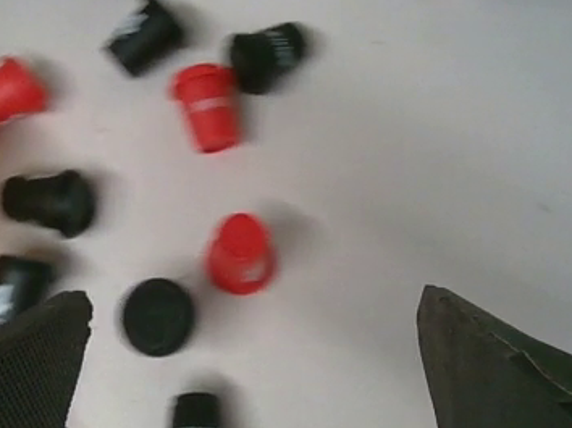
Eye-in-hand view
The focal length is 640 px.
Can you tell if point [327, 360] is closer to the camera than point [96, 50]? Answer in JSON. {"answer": true}
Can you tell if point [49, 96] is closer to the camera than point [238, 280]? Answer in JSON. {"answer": false}
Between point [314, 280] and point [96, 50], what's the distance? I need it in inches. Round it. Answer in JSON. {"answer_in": 8}
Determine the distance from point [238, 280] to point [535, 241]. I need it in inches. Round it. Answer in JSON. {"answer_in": 6}
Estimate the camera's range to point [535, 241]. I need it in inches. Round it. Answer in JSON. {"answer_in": 14}
